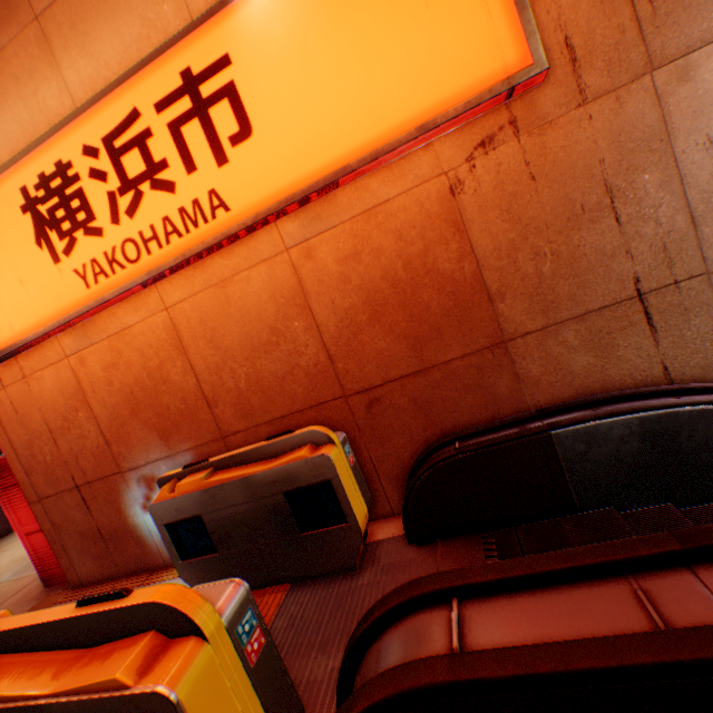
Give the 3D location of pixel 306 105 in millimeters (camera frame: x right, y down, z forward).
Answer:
(-400, -2027, 2877)

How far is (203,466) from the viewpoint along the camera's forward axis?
3.42 m

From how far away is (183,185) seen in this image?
10.6ft

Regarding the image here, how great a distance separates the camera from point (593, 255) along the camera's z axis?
279 centimetres

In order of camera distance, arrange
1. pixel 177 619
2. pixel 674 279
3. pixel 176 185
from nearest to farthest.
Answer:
pixel 177 619 → pixel 674 279 → pixel 176 185

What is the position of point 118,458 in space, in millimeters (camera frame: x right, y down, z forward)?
(-2843, 1219, 4262)

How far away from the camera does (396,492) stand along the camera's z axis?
11.6 ft

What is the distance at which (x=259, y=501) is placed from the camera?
3105mm

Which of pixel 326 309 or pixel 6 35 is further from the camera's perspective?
pixel 6 35

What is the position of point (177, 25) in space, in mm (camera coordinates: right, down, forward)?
(-1595, -2956, 3180)

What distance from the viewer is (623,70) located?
254 cm

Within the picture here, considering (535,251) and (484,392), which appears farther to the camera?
(484,392)

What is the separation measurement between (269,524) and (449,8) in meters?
4.24

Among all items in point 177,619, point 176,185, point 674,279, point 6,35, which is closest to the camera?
point 177,619

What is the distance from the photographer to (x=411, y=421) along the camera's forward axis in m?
3.37

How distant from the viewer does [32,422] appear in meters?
4.47

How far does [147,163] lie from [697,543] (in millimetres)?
4337

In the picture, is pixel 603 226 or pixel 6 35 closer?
pixel 603 226

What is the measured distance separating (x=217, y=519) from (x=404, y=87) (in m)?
3.92

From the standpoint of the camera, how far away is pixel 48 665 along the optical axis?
1495mm

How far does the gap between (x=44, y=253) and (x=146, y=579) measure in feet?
12.7

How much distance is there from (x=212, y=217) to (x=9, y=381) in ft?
11.8

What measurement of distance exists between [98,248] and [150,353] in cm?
114
